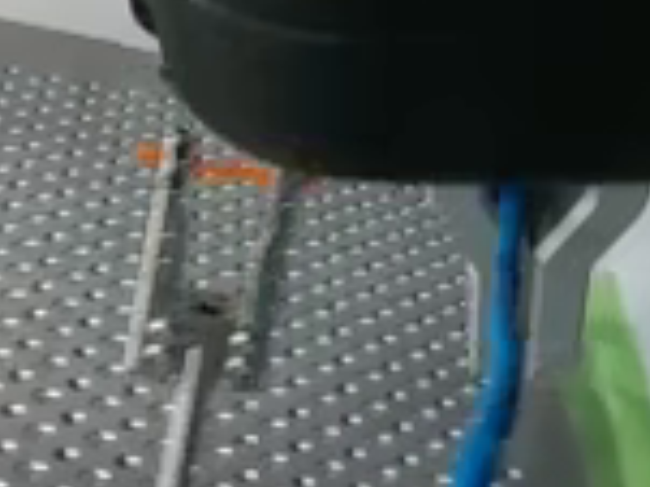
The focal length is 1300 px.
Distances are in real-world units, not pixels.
Q: how far away is the spot at pixel column 329, row 308 from the spot at pixel column 122, row 437
A: 5.2 inches
Q: Determine whether the spot at pixel column 122, row 437 is positioned farther from the camera than the spot at pixel column 23, row 40. Return a boolean.
A: false
Q: How much is the distance from the spot at pixel column 406, row 226 to the spot at pixel column 23, row 40?
A: 9.6 inches
Q: Is the distance from the camera to the spot at pixel column 277, row 342 greater than the distance to the spot at pixel column 406, row 226? Return a boolean.
A: false
Q: Using depth, how far is the spot at pixel column 277, row 342 from the spot at pixel column 71, row 277?
A: 3.5 inches
Q: what is distance of the spot at pixel column 329, row 308 to the camera
A: 22.0 inches
Q: Depth estimate for the spot at pixel column 626, row 239, please.
A: 27.2 inches
